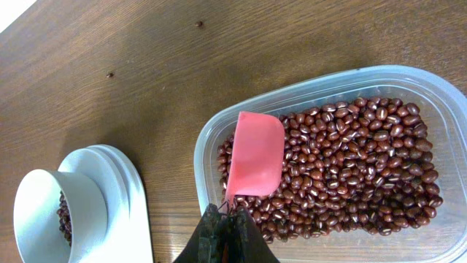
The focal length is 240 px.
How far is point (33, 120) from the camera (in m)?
0.43
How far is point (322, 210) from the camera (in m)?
0.17
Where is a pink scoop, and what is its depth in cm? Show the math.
Location: (258, 142)
Edge pixels: (251, 195), (263, 114)
Span in pixels = sqrt((263 - 251)**2 + (195 - 114)**2) = 82 px
Actual span ~ 4.0 cm
Depth = focal length * actual span / span in pixels = 240 * 4.0 / 82 = 11.7 cm
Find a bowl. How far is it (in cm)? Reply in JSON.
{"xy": [44, 248], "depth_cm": 28.2}
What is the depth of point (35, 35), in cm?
43.6
